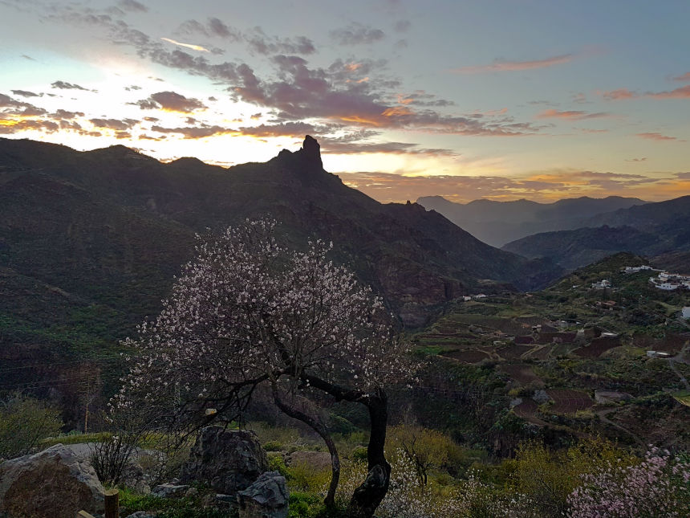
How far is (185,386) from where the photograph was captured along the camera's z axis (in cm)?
1238

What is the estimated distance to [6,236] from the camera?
6950 cm

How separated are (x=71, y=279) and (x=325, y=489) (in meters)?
64.7

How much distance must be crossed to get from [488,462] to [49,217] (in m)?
88.3

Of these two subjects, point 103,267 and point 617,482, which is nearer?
point 617,482

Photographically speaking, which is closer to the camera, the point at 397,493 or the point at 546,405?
the point at 397,493

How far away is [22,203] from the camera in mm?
79438

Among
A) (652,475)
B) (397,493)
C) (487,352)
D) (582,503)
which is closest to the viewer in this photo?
(652,475)

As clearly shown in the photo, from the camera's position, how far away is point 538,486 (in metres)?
16.3

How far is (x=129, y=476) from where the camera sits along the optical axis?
16406 mm

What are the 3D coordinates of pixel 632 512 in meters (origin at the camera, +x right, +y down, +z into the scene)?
(7.96, 7.02, 10.73)

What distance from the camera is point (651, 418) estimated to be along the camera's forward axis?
4203 cm

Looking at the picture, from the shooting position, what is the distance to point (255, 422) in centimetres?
4244

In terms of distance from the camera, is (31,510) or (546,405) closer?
(31,510)

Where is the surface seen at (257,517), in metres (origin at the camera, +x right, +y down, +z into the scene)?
(-2.53, 7.50, 11.25)

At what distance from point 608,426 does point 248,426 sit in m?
37.9

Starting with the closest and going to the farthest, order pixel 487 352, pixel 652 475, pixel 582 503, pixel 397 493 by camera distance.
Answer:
pixel 652 475
pixel 582 503
pixel 397 493
pixel 487 352

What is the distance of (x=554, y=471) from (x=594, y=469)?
259cm

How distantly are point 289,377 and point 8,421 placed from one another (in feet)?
70.3

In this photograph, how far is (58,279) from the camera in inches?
2457

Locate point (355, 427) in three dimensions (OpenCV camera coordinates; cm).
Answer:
(148, 2489, 5725)

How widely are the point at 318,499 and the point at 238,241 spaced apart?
10.7m

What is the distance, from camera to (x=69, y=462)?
11.4 metres
